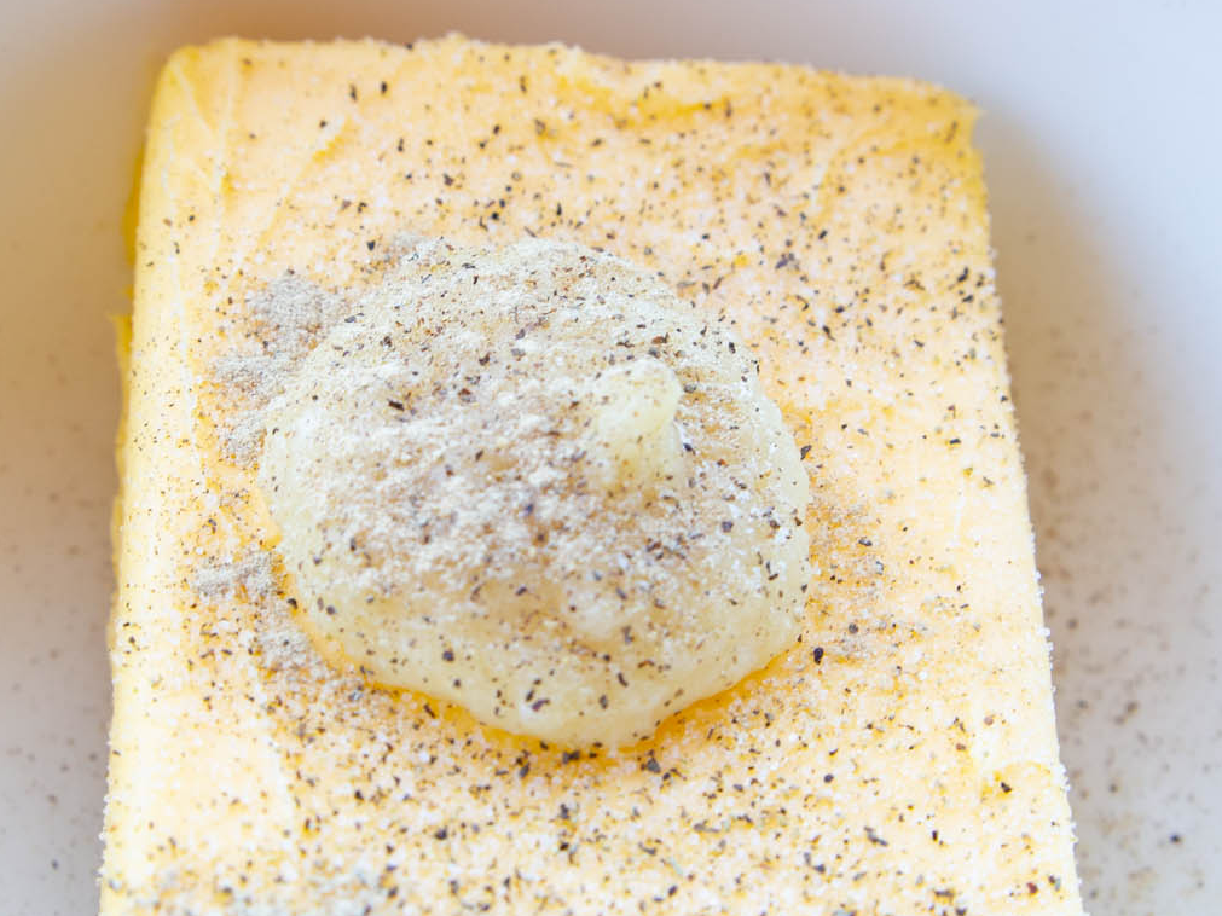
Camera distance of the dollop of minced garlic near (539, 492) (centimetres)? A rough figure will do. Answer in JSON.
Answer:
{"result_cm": 26}
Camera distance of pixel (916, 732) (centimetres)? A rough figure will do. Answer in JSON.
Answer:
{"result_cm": 27}
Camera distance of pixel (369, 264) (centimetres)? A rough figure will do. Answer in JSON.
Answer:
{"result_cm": 29}
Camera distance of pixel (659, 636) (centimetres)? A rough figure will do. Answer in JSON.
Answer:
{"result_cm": 26}
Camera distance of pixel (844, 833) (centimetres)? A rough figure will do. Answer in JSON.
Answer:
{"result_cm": 26}
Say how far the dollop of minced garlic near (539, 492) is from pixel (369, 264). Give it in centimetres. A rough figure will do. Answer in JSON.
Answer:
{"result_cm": 3}
